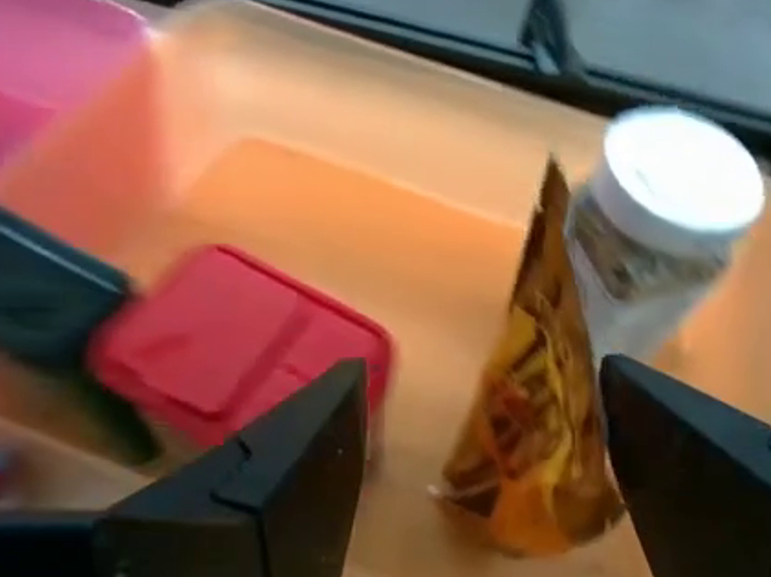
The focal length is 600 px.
To center the small jar on the gripper's axis, what sideways and vertical motion is required (mm)? Return JSON. Use signs: + is right and up.
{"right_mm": 49, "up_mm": 21}
To center the orange tray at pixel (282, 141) on the gripper's axis, what sideways and vertical motion is required (mm)? Return JSON. Count right and up as positive.
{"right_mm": -91, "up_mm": 18}
To center the brown taco-seasoning sachet on the gripper's axis, what sideways and vertical motion is required (mm)? Return JSON. Positive means right and up.
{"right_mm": 13, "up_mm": -48}
